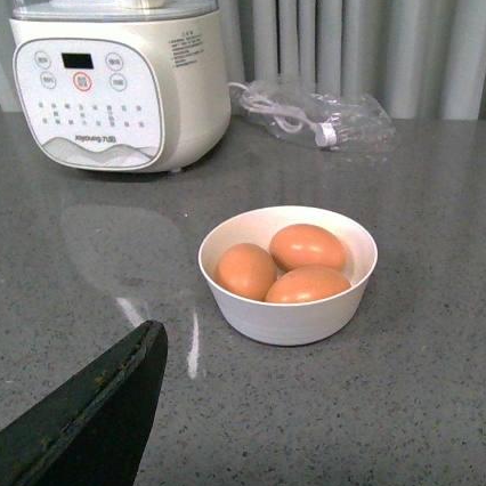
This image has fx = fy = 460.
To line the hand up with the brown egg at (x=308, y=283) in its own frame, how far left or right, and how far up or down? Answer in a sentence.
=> The alignment correction needed for the brown egg at (x=308, y=283) in the end effector's frame is 0.7cm to the left and 9.6cm down.
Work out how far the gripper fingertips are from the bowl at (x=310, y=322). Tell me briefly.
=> Straight-line range from the fingertips to the bowl: 17.3cm.
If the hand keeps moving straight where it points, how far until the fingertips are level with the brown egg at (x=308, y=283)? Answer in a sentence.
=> For the fingertips to be even with the brown egg at (x=308, y=283), the arm must advance 14.8cm.
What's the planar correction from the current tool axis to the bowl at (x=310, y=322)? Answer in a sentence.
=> In the gripper's own frame, pointing the fingers straight at the bowl at (x=310, y=322) calls for a shift of 0.5cm to the left and 11.2cm down.
